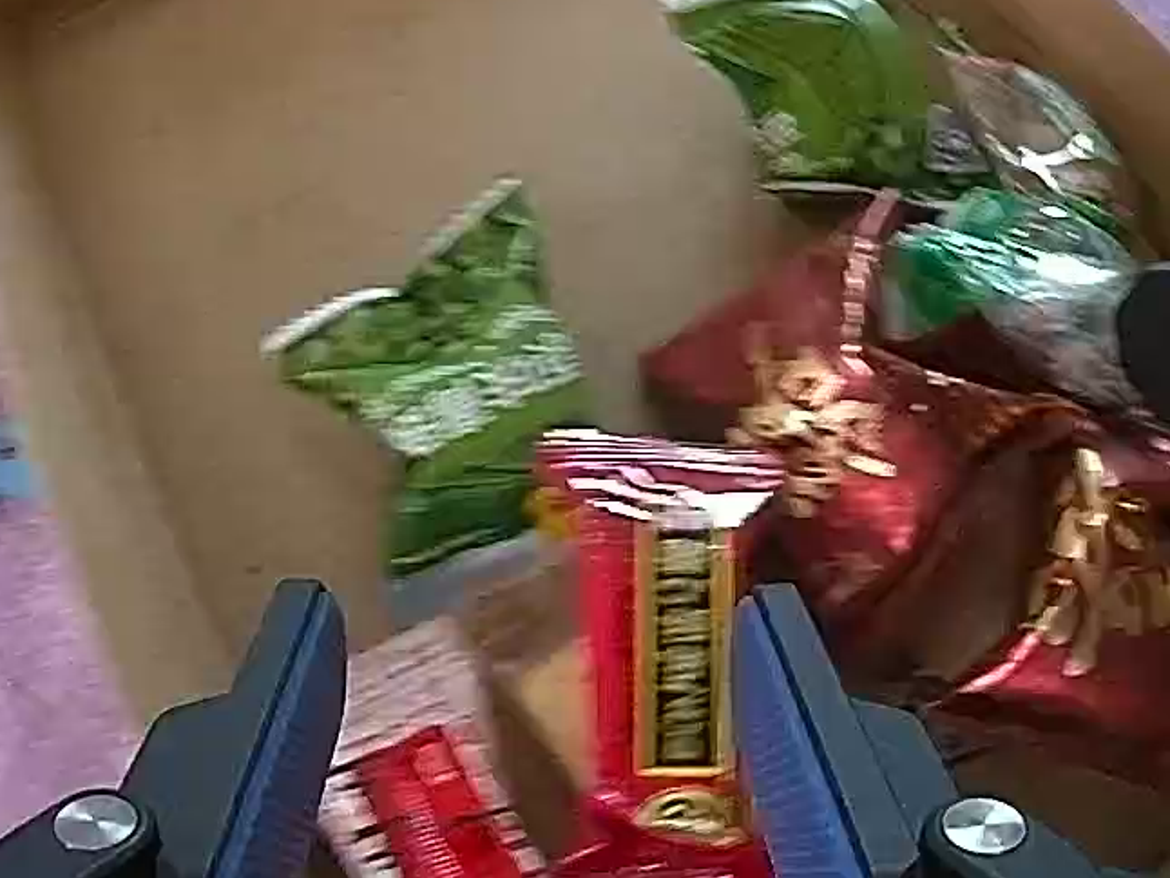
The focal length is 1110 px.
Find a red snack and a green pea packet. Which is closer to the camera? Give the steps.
Red snack: at (656, 513), depth ≈ 14.7 cm
Green pea packet: at (455, 366), depth ≈ 16.9 cm
Comparison: 14.7 < 16.9
Closer to the camera: red snack
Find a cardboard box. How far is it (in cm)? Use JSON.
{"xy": [243, 55], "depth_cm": 25.2}
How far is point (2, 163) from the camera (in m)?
0.214
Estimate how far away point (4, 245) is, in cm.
19.6
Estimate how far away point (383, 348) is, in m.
0.178
